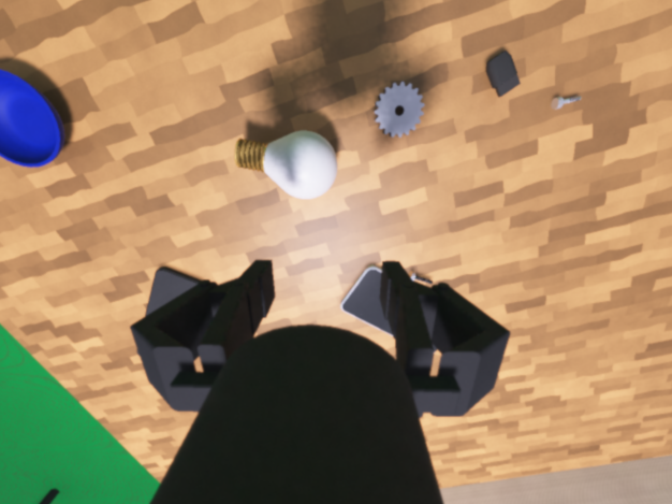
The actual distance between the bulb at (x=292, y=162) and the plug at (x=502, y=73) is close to 195mm.
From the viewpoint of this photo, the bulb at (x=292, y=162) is 215mm away.
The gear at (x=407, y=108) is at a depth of 237mm.
